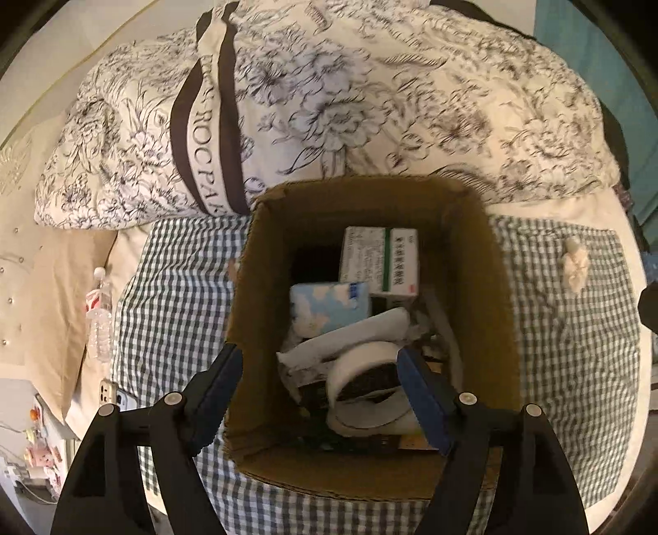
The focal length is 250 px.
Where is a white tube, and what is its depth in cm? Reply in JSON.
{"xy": [350, 338], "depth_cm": 20.6}
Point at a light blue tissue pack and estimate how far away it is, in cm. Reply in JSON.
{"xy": [329, 307], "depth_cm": 22.5}
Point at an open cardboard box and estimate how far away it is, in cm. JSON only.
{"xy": [490, 268], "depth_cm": 19.1}
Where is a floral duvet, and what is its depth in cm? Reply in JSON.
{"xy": [370, 95], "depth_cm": 28.5}
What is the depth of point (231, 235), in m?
0.385
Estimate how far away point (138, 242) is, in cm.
44.5
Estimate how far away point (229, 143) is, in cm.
32.0
